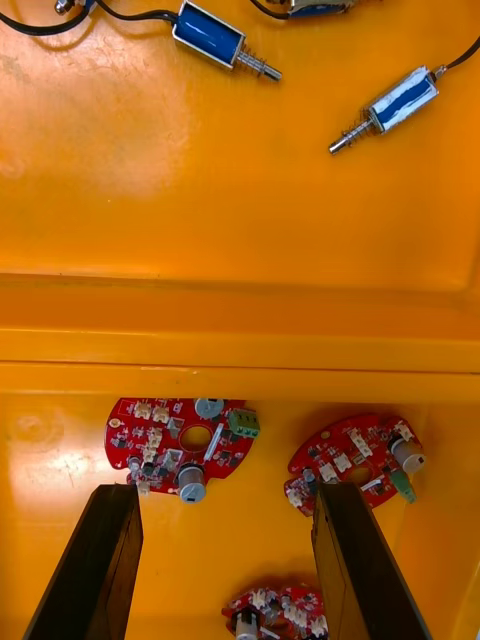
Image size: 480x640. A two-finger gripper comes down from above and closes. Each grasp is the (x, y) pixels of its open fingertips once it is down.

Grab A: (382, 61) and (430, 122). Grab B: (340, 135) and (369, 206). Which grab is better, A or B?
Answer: A

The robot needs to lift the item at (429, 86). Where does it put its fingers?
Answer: [[354, 85], [392, 152]]

